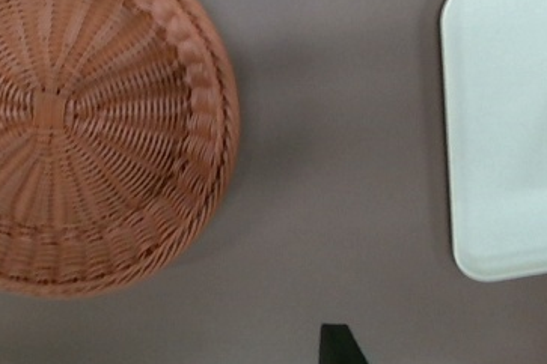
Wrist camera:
How far is it from the fingertips to the reddish-brown woven basket seen at [41, 100] in cm? Don't use digits.
=> thirty-three centimetres
Please estimate the fingertips' distance from the cream tray seen at [516, 122]. Use cm. Don't use digits.
=> forty-three centimetres
